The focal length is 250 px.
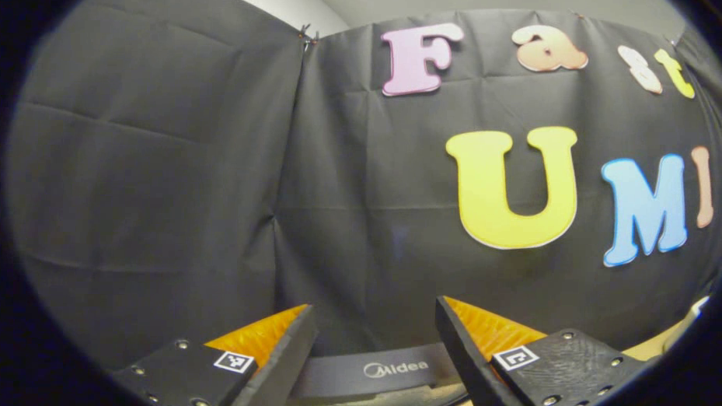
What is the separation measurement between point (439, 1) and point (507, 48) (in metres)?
1.83

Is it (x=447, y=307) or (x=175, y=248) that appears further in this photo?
(x=175, y=248)

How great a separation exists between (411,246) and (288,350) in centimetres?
59.1

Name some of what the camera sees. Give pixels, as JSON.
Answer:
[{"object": "raised rice cooker lid", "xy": [374, 382]}]

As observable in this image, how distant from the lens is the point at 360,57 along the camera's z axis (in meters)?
0.85

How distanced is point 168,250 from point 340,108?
75.9 centimetres

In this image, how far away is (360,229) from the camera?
71.5cm

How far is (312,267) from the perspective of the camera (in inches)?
28.79

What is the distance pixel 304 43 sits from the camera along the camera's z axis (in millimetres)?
984

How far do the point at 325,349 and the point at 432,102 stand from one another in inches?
38.77

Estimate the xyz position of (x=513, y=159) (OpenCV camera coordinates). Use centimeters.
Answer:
(42.5, -13.0, 58.9)

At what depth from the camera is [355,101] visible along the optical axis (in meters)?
0.81

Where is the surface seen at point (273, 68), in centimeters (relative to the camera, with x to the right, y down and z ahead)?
(-36.7, -60.9, 83.2)

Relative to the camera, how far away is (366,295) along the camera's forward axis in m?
0.68

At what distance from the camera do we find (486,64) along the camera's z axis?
640 mm

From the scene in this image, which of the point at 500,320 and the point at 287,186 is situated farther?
the point at 287,186

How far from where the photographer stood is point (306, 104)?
859 millimetres

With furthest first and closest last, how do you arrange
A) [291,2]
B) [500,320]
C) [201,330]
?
[291,2]
[201,330]
[500,320]
